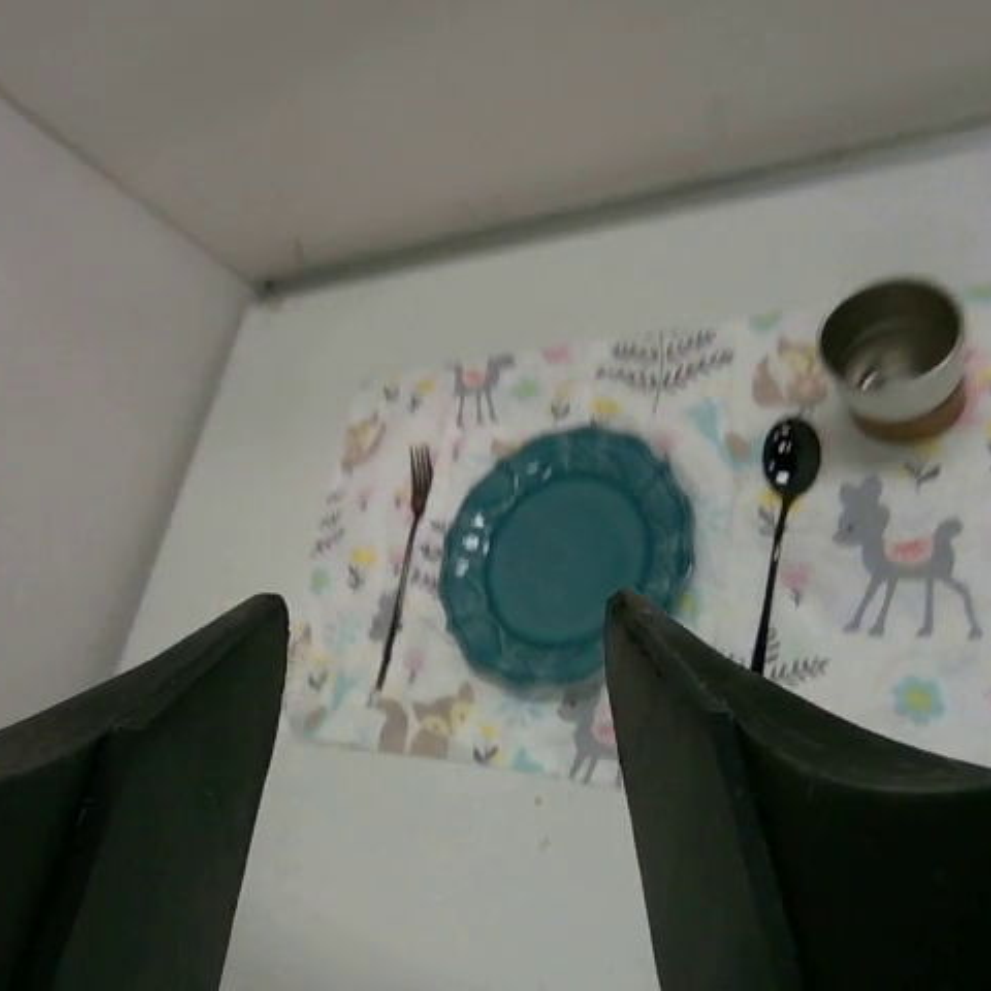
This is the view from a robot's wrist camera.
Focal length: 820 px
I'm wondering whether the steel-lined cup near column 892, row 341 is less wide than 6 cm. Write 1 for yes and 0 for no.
0
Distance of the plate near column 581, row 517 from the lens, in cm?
Measured from the camera, the plate near column 581, row 517 is 61.6 cm away.
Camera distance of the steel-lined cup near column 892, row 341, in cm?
The steel-lined cup near column 892, row 341 appears at a camera distance of 49.3 cm.
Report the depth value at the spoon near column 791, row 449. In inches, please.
The depth of the spoon near column 791, row 449 is 21.1 in.
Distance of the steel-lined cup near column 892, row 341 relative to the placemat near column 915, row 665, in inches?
The distance of the placemat near column 915, row 665 from the steel-lined cup near column 892, row 341 is about 7.6 in.
